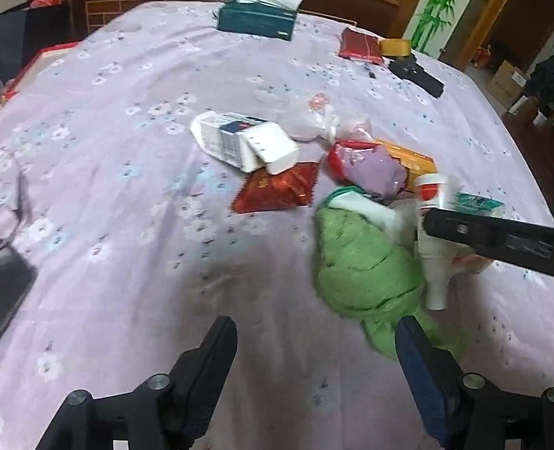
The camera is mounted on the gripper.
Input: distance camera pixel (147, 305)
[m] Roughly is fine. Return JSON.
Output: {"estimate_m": 0.20}
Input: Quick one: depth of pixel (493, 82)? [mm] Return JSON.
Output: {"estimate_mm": 2600}
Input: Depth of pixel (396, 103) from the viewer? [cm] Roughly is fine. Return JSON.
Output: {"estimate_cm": 42}
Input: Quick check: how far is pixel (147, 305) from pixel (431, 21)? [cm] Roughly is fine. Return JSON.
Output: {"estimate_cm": 115}
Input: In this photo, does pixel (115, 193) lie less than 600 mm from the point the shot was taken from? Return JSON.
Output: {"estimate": true}
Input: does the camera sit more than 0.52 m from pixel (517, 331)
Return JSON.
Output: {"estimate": false}
